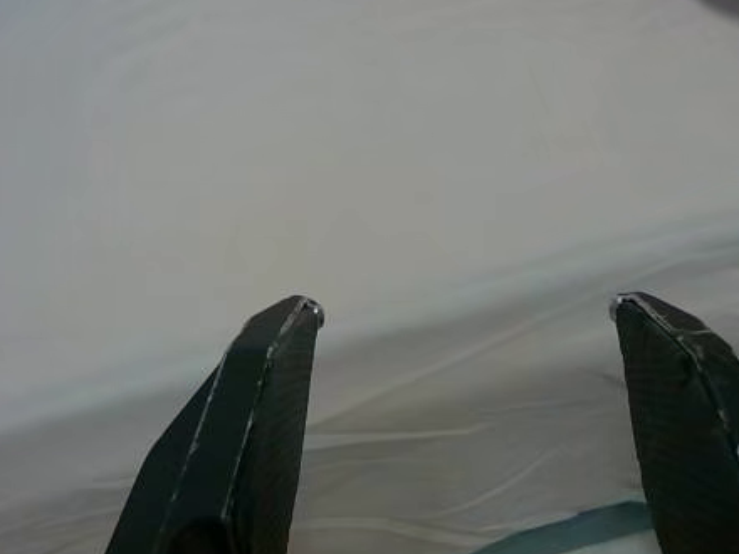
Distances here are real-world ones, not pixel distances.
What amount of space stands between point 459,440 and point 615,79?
0.174 meters

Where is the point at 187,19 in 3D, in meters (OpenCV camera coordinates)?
(-0.099, -0.140, 0.370)

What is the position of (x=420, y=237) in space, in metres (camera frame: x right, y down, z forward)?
(0.020, -0.016, 0.267)

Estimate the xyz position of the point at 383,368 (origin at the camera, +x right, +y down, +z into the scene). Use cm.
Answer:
(0.6, 3.7, 27.9)

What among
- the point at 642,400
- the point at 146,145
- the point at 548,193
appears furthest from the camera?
the point at 146,145

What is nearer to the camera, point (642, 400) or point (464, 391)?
point (642, 400)

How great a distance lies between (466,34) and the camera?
311mm

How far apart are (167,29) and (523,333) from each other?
252mm

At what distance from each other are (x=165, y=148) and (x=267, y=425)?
0.860 ft

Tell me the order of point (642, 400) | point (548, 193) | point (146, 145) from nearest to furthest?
point (642, 400) < point (548, 193) < point (146, 145)

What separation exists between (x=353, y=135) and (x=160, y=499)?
24.1 cm

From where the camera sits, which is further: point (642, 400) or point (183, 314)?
point (183, 314)

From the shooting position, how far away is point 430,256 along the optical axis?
0.866 ft

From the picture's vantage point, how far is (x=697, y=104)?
10.34 inches

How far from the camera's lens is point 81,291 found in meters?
0.291

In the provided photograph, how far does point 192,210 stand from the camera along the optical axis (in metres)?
0.298

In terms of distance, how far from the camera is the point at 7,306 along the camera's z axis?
0.976 feet

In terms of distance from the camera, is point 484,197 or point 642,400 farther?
point 484,197

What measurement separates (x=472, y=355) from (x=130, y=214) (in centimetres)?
16.1

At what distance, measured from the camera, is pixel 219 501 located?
0.070 meters

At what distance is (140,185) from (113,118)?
52 millimetres

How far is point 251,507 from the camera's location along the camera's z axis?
7.6cm

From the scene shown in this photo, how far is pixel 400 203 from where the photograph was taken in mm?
275
